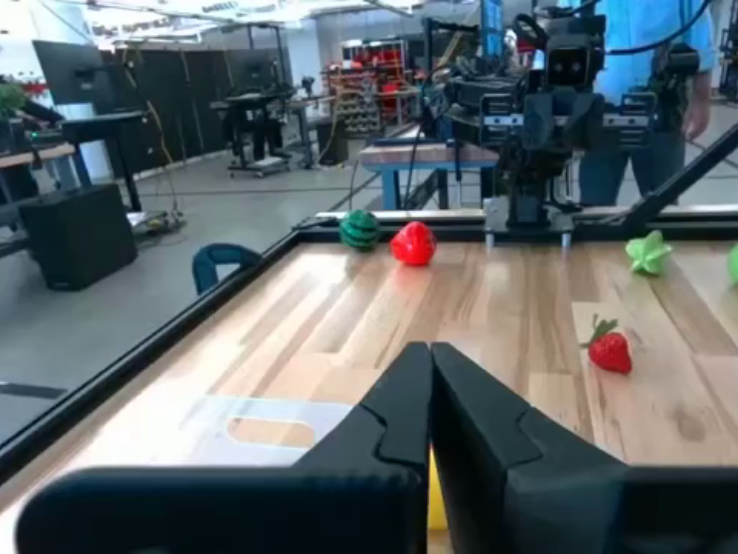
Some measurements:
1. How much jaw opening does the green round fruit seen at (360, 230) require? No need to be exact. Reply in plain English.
6 cm
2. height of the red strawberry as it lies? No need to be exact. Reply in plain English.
It's 2 cm tall.
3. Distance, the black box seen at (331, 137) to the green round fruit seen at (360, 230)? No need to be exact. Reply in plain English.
Best guess: 475 cm.
